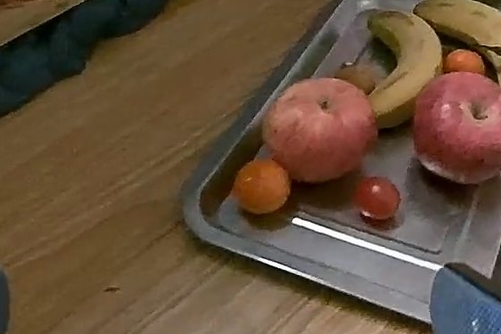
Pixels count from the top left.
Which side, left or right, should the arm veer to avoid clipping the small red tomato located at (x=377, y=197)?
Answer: Left
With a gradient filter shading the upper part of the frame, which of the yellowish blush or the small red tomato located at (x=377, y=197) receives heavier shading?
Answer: The yellowish blush
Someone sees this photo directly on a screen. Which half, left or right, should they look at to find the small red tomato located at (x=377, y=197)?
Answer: Right
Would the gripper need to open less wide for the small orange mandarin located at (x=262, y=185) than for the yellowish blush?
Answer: Yes
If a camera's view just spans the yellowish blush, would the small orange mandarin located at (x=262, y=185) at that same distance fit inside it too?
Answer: Yes
